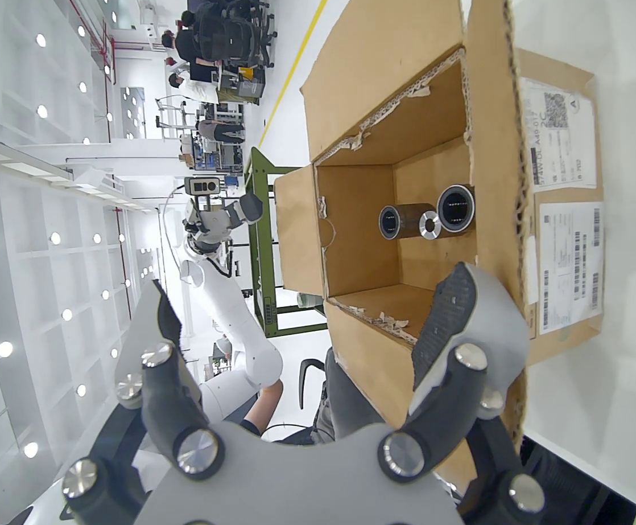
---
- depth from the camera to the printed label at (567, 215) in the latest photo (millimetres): 215
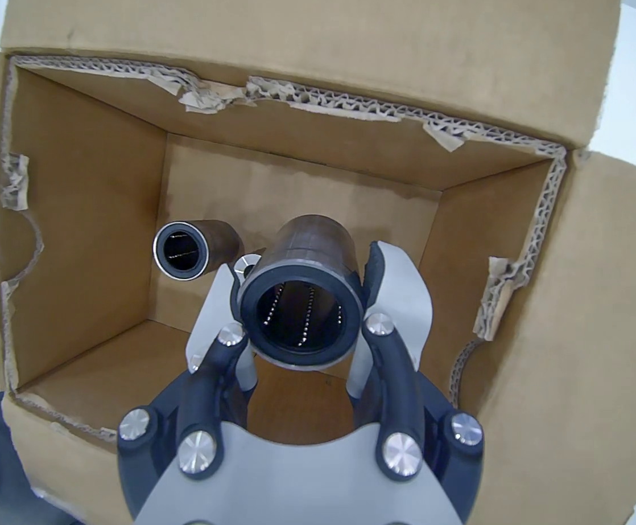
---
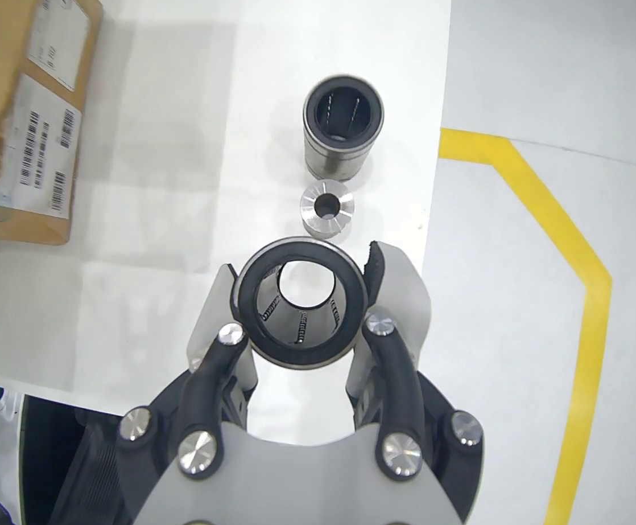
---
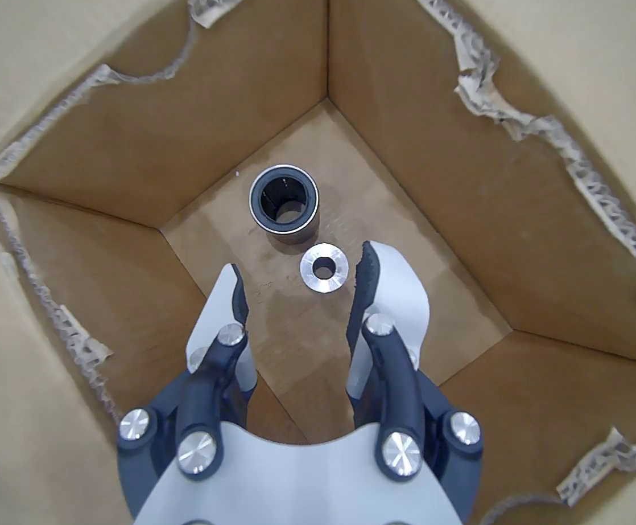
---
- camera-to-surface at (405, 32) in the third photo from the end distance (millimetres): 104
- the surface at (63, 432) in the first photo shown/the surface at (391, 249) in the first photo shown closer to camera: surface at (391, 249) in the first photo shown
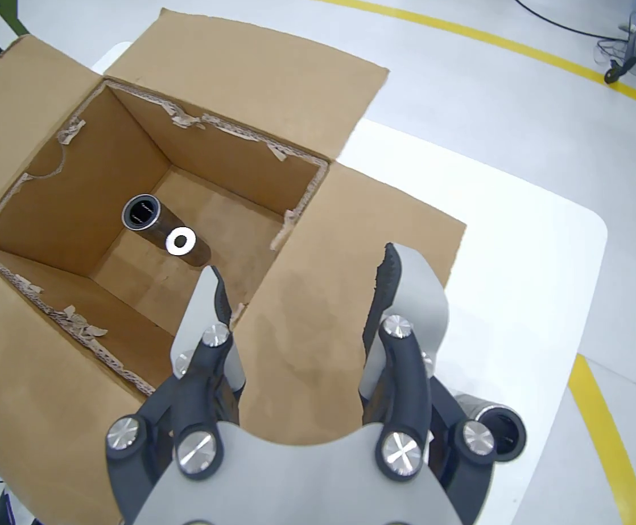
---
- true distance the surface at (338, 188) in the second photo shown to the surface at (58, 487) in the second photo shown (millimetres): 345
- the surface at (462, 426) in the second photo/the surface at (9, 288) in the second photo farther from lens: surface at (9, 288) in the second photo
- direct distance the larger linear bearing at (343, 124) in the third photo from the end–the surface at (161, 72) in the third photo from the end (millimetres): 178
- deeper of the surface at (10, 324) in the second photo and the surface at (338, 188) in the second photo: surface at (338, 188) in the second photo
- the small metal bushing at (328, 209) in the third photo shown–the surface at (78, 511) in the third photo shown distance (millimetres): 759
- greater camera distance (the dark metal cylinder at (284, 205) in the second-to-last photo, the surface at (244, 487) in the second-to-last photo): dark metal cylinder at (284, 205) in the second-to-last photo
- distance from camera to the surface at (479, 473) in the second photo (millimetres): 62
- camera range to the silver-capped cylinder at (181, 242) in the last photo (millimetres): 339
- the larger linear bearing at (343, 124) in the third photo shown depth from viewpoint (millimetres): 217
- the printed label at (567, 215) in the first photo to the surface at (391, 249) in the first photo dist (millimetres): 302
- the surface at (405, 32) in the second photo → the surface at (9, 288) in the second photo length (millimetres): 270
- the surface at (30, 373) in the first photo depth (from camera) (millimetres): 3983
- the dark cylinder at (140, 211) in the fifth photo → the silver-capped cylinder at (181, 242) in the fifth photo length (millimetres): 67
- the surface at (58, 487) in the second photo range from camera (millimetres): 182
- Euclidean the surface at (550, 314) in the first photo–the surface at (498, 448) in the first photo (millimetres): 199
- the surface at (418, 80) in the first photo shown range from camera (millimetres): 212
